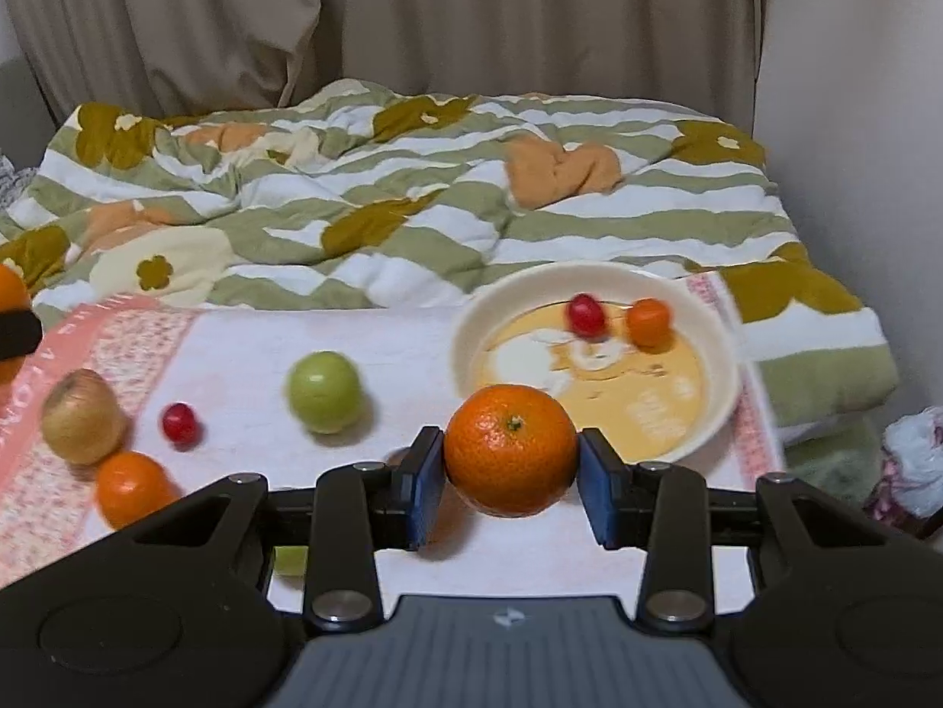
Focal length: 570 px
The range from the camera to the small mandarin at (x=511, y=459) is 12 centimetres.
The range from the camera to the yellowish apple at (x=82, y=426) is 32 centimetres.
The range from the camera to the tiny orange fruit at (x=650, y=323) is 41 centimetres.
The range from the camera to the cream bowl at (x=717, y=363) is 38 centimetres.
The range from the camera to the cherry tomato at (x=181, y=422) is 36 centimetres.
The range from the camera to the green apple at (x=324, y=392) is 35 centimetres.
